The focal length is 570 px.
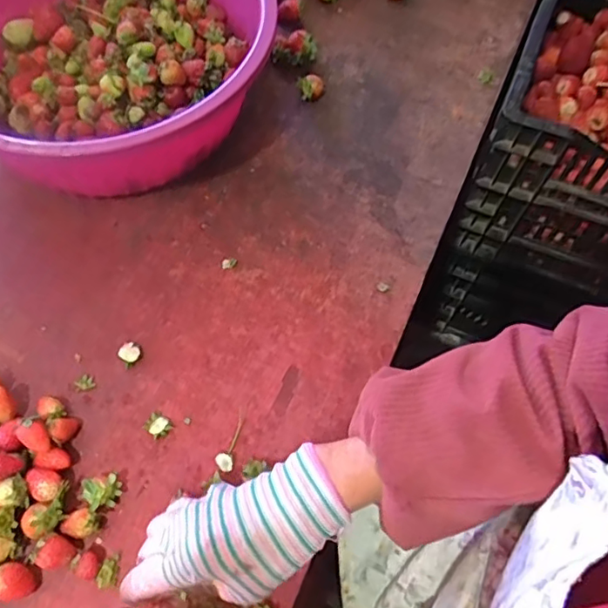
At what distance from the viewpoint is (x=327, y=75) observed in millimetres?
650

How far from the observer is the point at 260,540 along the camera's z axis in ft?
1.080

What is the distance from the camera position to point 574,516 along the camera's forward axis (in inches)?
11.81

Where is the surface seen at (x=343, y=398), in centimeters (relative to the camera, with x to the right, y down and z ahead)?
(3.2, 7.9, 48.4)

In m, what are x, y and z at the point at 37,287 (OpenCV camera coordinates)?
(-0.248, -0.016, 0.510)

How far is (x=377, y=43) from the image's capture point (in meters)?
0.671

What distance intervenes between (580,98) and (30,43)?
62.5cm

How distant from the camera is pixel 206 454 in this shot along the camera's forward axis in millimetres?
454

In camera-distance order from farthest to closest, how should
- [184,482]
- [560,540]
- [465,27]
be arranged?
[465,27]
[184,482]
[560,540]

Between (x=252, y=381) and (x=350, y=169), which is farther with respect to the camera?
(x=350, y=169)

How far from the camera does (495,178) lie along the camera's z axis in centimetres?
64.7

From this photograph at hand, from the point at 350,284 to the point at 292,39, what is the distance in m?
0.301

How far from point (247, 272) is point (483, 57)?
1.282 ft

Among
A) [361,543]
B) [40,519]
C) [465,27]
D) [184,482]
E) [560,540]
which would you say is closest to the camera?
[560,540]

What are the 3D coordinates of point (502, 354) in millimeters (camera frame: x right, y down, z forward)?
(126, 32, 381)

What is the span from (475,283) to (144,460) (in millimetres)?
529

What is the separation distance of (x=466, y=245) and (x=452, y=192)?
194 mm

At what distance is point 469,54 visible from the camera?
26.46 inches

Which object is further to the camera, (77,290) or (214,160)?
(214,160)

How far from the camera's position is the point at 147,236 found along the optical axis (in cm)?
54.3

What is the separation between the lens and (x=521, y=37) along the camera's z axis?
68.5cm

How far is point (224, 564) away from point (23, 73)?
0.531m
